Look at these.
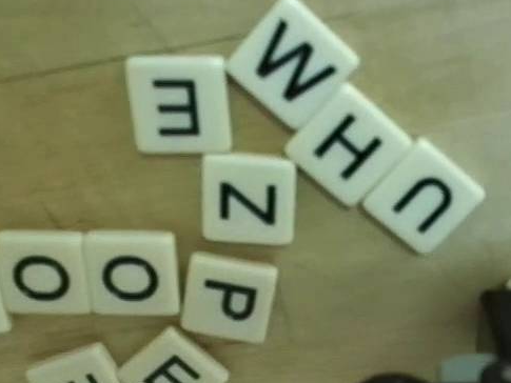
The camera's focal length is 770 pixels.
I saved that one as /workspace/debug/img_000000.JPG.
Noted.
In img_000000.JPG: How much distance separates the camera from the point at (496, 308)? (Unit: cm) 15.0 centimetres
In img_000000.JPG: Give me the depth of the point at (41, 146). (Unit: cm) 16.5 centimetres
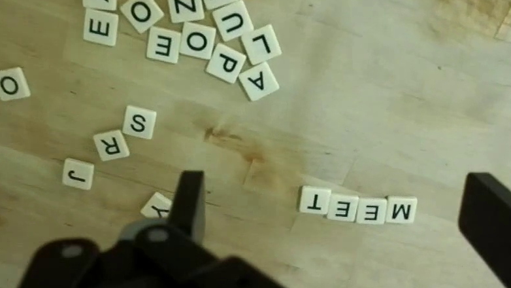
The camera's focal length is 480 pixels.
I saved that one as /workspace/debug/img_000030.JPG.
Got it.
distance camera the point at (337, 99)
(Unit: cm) 29.1 centimetres
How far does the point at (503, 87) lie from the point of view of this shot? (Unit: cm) 28.7 centimetres
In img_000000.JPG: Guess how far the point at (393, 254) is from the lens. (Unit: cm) 16.5 centimetres
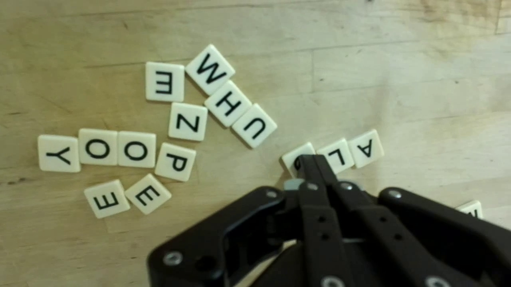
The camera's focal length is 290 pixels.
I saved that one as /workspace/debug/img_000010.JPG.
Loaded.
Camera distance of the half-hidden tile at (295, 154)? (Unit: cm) 17.2 centimetres
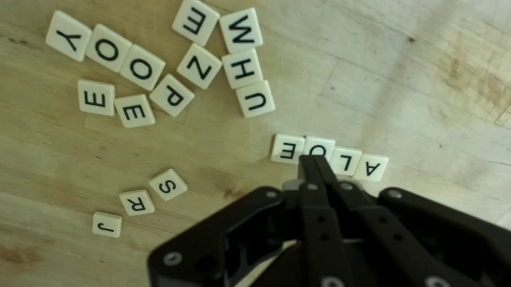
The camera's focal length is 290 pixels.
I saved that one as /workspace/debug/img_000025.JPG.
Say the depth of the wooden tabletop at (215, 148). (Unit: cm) 18.6 centimetres
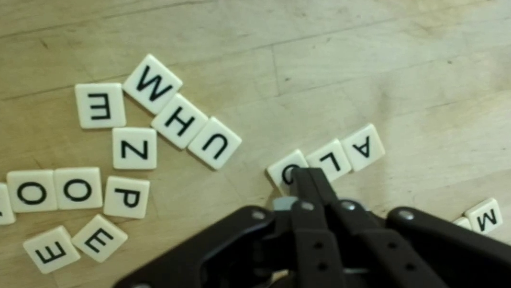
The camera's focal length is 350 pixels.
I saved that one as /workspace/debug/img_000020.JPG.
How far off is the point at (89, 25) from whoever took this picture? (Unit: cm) 14.1 centimetres
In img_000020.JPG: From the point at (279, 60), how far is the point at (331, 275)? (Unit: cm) 10.4 centimetres
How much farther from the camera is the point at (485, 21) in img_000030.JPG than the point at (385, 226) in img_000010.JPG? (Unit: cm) 17.9 centimetres
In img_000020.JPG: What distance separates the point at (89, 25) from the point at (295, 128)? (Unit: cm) 10.0 centimetres
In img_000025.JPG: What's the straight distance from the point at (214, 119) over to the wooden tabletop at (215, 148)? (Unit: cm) 1.9 centimetres
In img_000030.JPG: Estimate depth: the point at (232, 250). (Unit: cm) 33.5 centimetres
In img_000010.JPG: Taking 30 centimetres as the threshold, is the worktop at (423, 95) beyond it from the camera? Nope
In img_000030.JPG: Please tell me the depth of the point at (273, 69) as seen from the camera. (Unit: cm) 28.3 centimetres
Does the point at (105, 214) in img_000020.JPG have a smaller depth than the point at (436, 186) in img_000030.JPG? Yep
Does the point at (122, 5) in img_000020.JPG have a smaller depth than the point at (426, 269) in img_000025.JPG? Nope
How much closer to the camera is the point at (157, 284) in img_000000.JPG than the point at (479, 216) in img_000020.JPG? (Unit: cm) 3.6 centimetres
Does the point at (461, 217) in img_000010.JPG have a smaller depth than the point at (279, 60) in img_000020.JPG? Yep
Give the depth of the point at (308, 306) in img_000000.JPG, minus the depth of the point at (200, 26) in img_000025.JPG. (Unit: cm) 2.3 centimetres
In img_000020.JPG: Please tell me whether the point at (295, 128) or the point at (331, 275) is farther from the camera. The point at (295, 128)
